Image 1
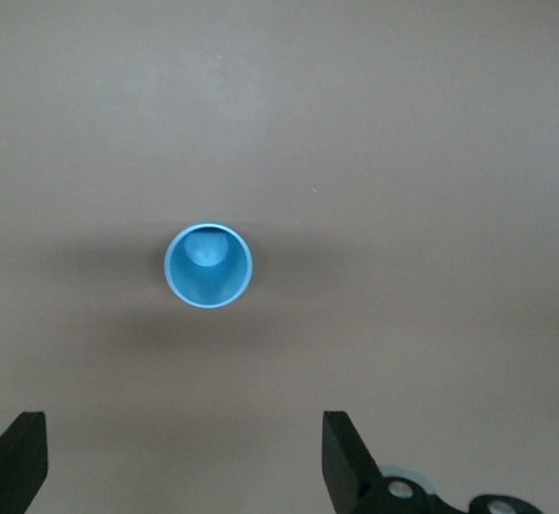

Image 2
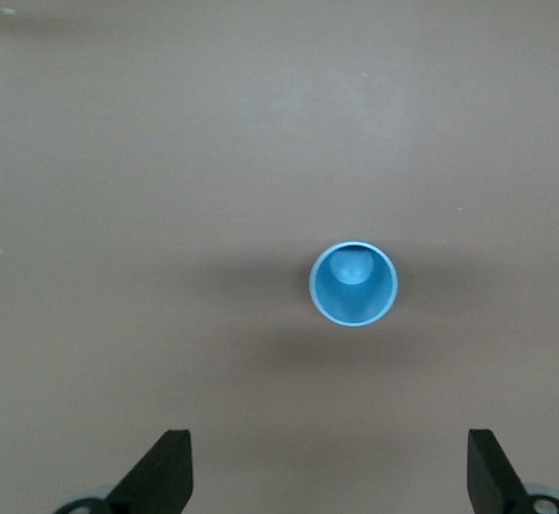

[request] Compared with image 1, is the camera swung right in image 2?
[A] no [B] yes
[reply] A
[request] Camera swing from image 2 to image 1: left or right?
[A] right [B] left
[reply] A
